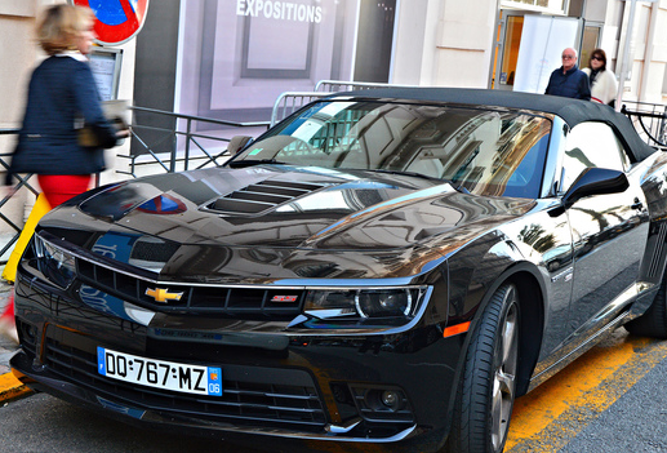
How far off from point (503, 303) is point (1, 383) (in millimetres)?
2213

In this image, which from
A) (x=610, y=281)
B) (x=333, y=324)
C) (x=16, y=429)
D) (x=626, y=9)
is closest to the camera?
(x=333, y=324)

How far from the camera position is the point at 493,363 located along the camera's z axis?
3479mm

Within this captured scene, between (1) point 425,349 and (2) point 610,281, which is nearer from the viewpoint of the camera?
(1) point 425,349

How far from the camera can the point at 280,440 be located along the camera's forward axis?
10.6ft

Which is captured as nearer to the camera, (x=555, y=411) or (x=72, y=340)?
(x=72, y=340)

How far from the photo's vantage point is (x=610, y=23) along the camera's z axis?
20.2 m

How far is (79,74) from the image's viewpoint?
15.5ft

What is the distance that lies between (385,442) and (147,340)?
85 centimetres

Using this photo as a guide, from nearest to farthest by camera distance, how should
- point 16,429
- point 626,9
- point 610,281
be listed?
point 16,429
point 610,281
point 626,9

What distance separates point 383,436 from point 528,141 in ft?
5.91

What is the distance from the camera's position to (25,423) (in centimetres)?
398

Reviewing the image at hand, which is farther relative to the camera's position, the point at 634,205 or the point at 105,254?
the point at 634,205

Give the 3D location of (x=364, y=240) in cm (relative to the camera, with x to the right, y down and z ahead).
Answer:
(11, 5, 339)

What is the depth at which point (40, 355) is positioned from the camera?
363 cm

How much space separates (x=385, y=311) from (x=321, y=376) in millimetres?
292

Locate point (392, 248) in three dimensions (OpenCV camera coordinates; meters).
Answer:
(0.20, 0.07, 3.33)

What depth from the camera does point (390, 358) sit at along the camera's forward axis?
314cm

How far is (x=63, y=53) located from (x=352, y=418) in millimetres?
2509

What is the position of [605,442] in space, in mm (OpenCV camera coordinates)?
(1169, 925, 4160)

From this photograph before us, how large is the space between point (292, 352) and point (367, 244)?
481mm

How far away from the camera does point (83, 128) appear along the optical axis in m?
4.76

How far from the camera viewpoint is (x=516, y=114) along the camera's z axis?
4.65 metres
